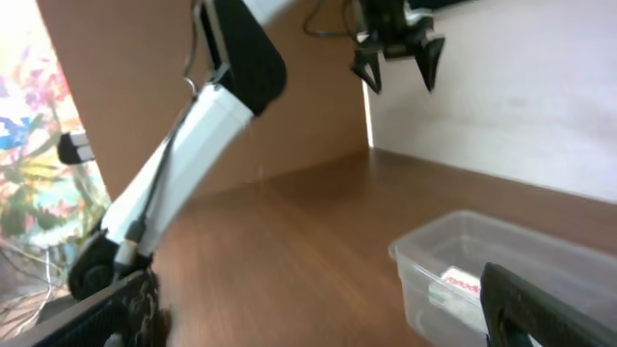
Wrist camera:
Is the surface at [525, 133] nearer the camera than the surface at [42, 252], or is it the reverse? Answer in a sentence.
The surface at [525, 133] is nearer.
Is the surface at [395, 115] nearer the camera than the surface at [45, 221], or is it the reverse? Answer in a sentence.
The surface at [395, 115] is nearer.
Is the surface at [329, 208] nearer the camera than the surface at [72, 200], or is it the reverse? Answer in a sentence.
The surface at [329, 208] is nearer.
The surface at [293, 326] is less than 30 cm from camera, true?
no
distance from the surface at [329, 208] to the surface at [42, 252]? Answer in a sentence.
That's roughly 251.6 cm.
